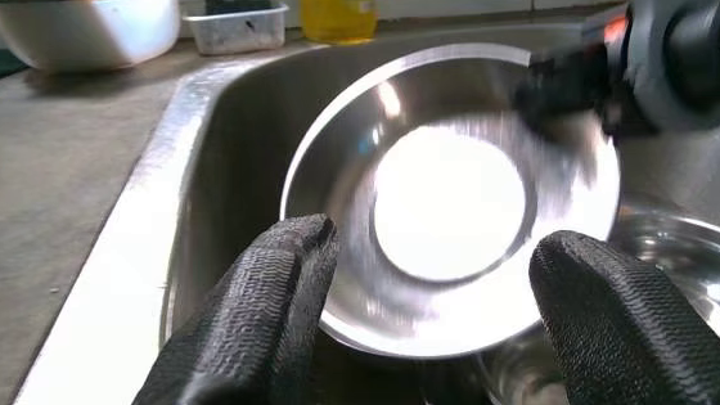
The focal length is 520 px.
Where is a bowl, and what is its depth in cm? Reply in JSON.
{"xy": [117, 30], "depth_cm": 38.2}
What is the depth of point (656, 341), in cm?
6.4
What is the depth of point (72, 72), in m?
0.396
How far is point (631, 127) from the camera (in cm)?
22.2
